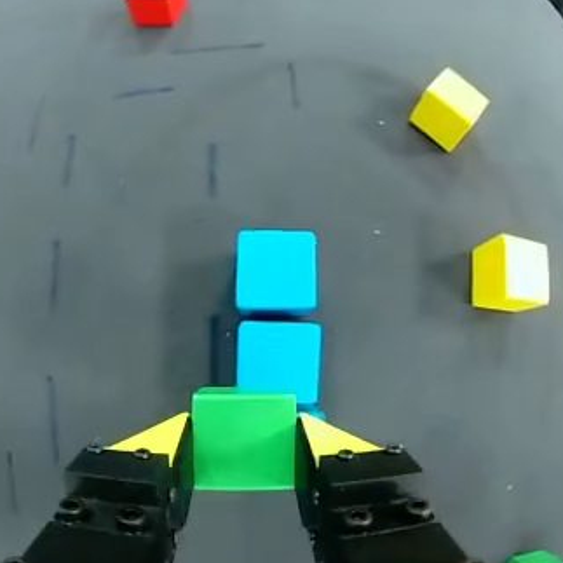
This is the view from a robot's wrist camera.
### Estimate the width of the blue cube at <274, 281>: is it above 4.4 centimetres? Yes or no?
no

### In the wrist camera image, which vertical direction is the blue cube at <274, 281> from the green cube at <244, 433>? Reply with down or up.
up

